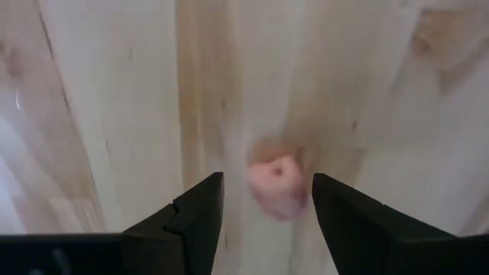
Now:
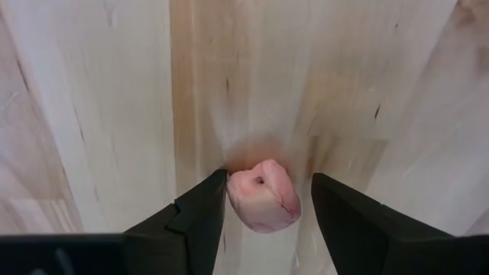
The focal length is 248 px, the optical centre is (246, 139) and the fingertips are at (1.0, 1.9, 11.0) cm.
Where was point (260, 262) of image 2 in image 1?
[260, 258]
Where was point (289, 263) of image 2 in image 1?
[287, 261]
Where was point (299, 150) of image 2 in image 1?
[288, 158]
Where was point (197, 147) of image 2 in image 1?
[200, 155]
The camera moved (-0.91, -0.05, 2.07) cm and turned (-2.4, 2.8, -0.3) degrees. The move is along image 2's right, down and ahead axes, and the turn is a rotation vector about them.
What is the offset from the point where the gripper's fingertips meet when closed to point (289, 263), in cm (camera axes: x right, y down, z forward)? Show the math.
Match in image 1: (287, 261)
Lens distortion: small
With the camera's turn undone = (287, 261) rotated by (2.4, -2.8, 0.3) degrees = (273, 248)
Parallax in x = 273 - 289 = -16 px
Pixels from centre = 273 - 246 = 27 px
Depth = (focal length · move right - pixels from centre · move ahead) / parallax = (248 · (-0.91) - 27 · 2.07) / (-16) = (-225.68 - 55.89) / (-16) = -281.57 / (-16) = 17.6 cm
Right of the camera = (x - centre x) · depth / focal length = (289 - 246) · 17.6 / 248 = 3.1 cm
Down from the camera = (y - centre y) · depth / focal length = (263 - 139) · 17.6 / 248 = 8.8 cm
From the fingertips = (right, down, depth) - fingertips = (3.1, 8.8, 17.6) - (1.0, 1.9, 11.0) = (2.1, 6.9, 6.6) cm
Would the fingertips close on that exact spot? no
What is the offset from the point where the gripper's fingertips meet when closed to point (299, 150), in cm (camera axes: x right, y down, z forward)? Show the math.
Match in image 1: (288, 158)
Lens distortion: small
With the camera's turn undone = (288, 158) rotated by (2.4, -2.8, 0.3) degrees = (275, 148)
Parallax in x = 275 - 299 = -24 px
Pixels from centre = 275 - 246 = 29 px
Depth = (focal length · move right - pixels from centre · move ahead) / parallax = (248 · (-0.91) - 29 · 2.07) / (-24) = (-225.68 - 60.03) / (-24) = -285.71 / (-24) = 11.9 cm
Right of the camera = (x - centre x) · depth / focal length = (299 - 246) · 11.9 / 248 = 2.5 cm
Down from the camera = (y - centre y) · depth / focal length = (150 - 139) · 11.9 / 248 = 0.5 cm
From the fingertips = (right, down, depth) - fingertips = (2.5, 0.5, 11.9) - (1.0, 1.9, 11.0) = (1.5, -1.4, 0.9) cm
Would the fingertips close on that exact spot? maybe
